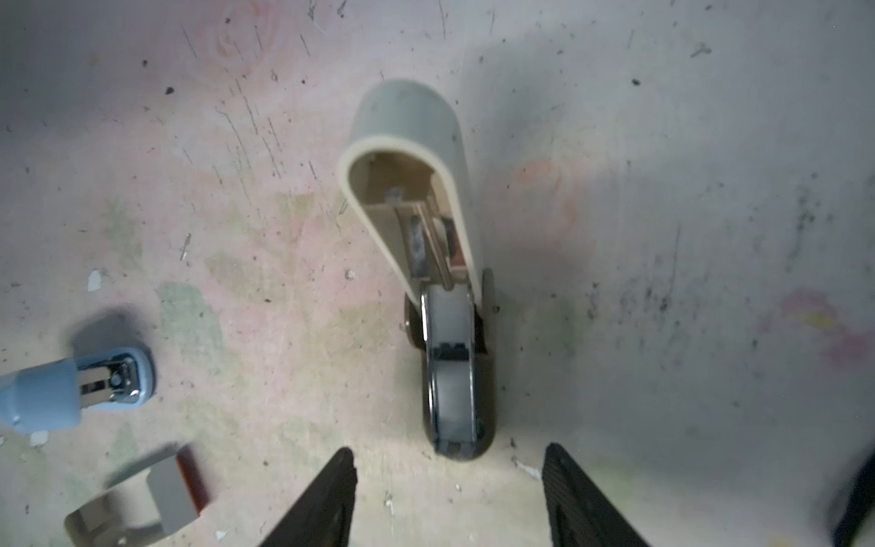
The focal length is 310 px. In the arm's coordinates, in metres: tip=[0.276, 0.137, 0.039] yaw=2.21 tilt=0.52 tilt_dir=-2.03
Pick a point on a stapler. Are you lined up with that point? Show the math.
Stapler: at (450, 369)
Spot straight below the gripper: (450, 442)
Error right in the image ≈ 0.001 m
Error up in the image ≈ 0.024 m
Image right, in the arm's axes = (cos(yaw), sin(yaw)) = (cos(2.21), sin(2.21)) = (-0.597, 0.803)
Image up, in the arm's axes = (-sin(yaw), cos(yaw)) = (-0.803, -0.597)
Move = error right × image right + error up × image up = 0.001 × (-0.597, 0.803) + 0.024 × (-0.803, -0.597) = (-0.020, -0.014) m
New position = tip + move = (0.276, 0.137) + (-0.020, -0.014) = (0.256, 0.123) m
Distance to move = √((-0.020)² + (-0.014)²) = 0.024 m
Lined up (within 0.02 m)? 0.024 ≥ 0.02, so no
